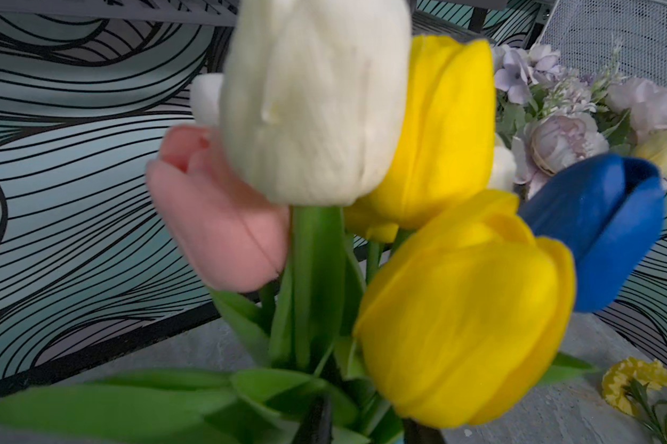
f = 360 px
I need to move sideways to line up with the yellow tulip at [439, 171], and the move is 0.5 inches to the right.
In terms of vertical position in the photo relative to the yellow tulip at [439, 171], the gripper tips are further down.
